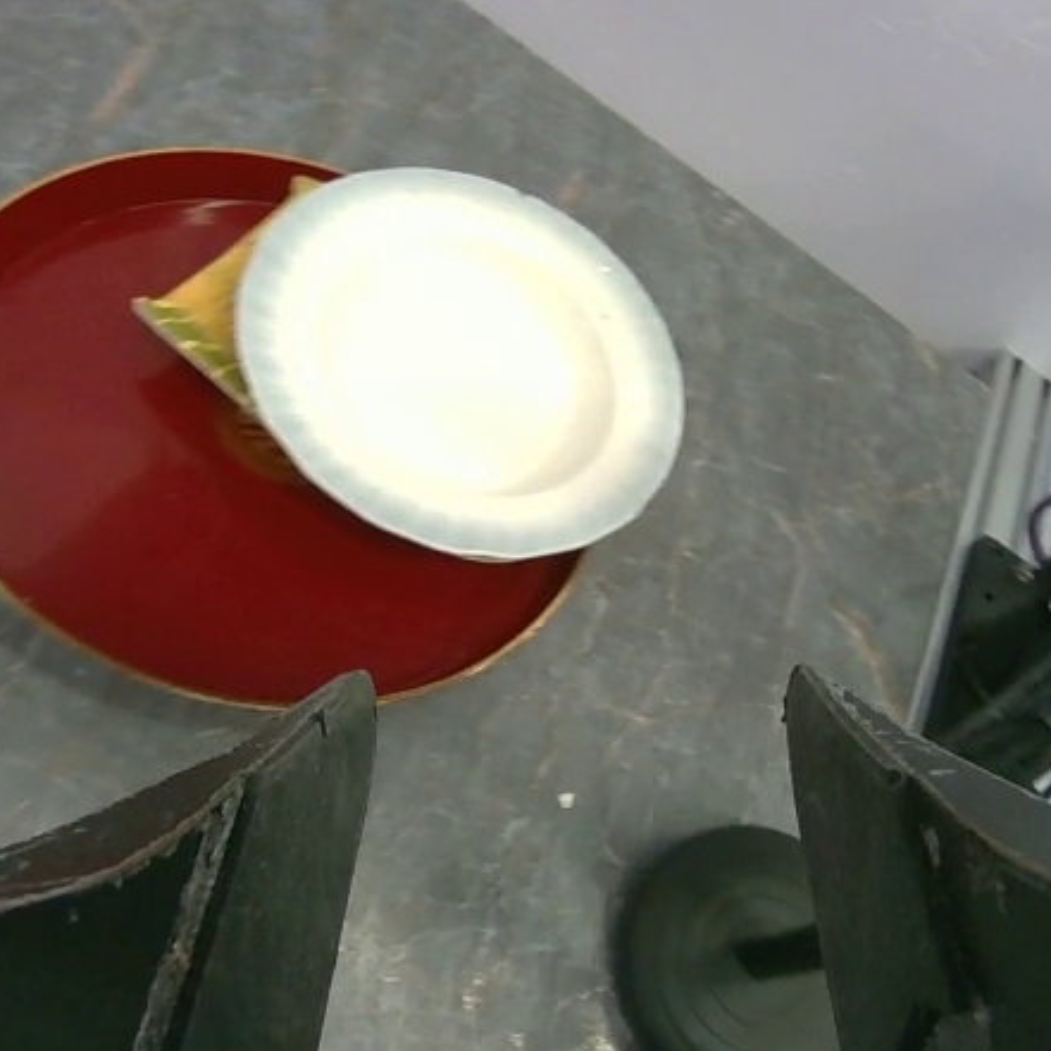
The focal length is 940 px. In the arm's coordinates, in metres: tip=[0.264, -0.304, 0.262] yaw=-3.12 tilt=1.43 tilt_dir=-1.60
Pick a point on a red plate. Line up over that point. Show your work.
Red plate: at (86, 473)
Spot straight below the gripper: (345, 944)
Gap right in the image ≈ -0.132 m
Gap up in the image ≈ 0.176 m
Image right, in the arm's axes = (cos(yaw), sin(yaw)) = (cos(-3.12), sin(-3.12)) = (-1.000, -0.022)
Image up, in the arm's axes = (-sin(yaw), cos(yaw)) = (0.022, -1.000)
Move = gap right * image right + gap up * image up = -0.132 * (-1.000, -0.022) + 0.176 * (0.022, -1.000) = (0.136, -0.173) m
Target = tip + move = (0.264, -0.304) + (0.136, -0.173) = (0.400, -0.477) m
Length of the move = sqrt(0.136^2 + (-0.173)^2) = 0.220 m
Already lined up (within 0.02 m)? 0.220 >= 0.02, so no
